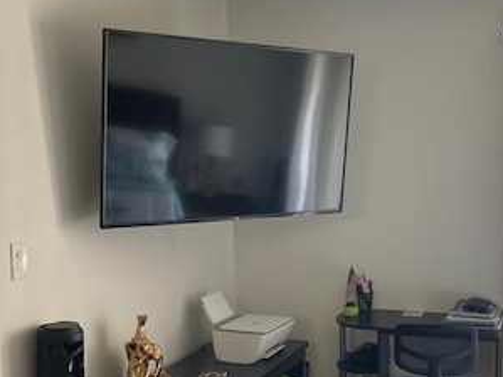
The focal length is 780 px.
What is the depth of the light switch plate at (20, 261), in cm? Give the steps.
Endpoints: (18, 242), (20, 280)
Real size ≈ 13.3 cm
Apparent size = √((20 - 18)² + (280 - 242)²) = 38 px
Distance = focal length · real size / apparent size = 780 · 13.3 / 38 = 273.0 cm
